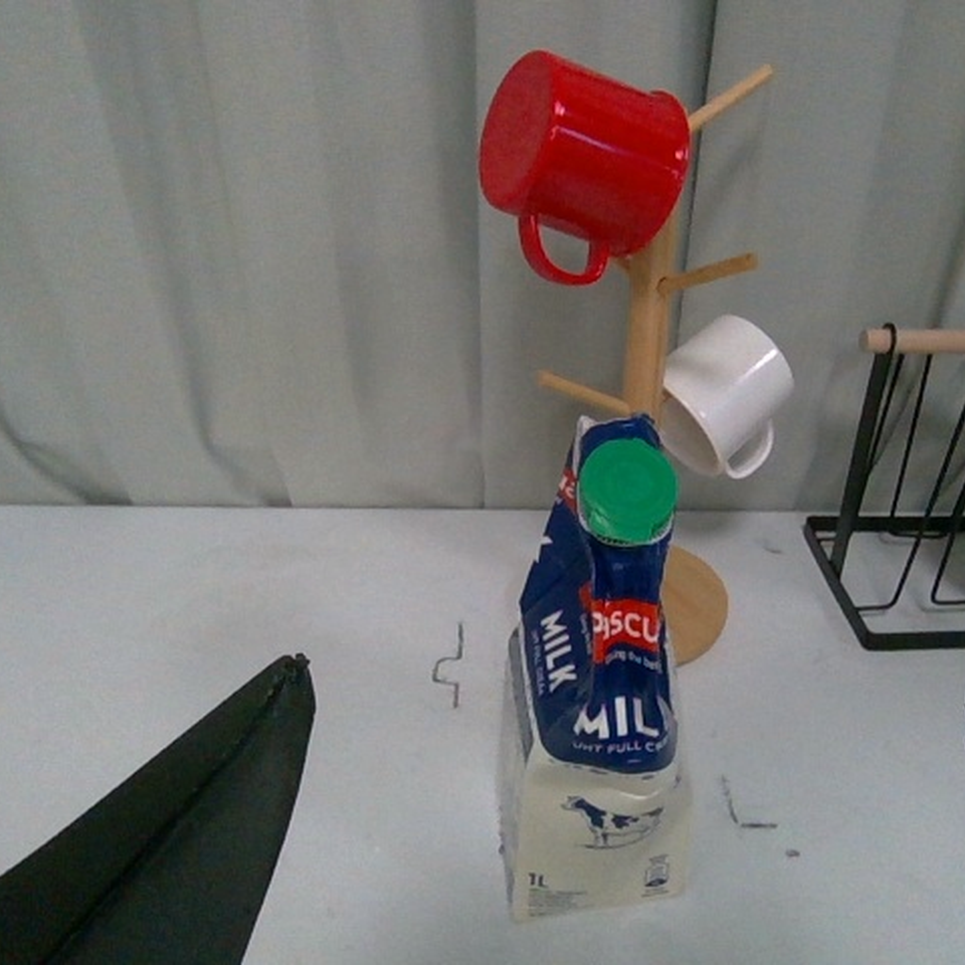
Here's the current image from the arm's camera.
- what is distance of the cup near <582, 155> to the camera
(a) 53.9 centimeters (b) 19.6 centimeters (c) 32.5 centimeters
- c
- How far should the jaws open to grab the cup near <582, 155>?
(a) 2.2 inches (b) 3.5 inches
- b
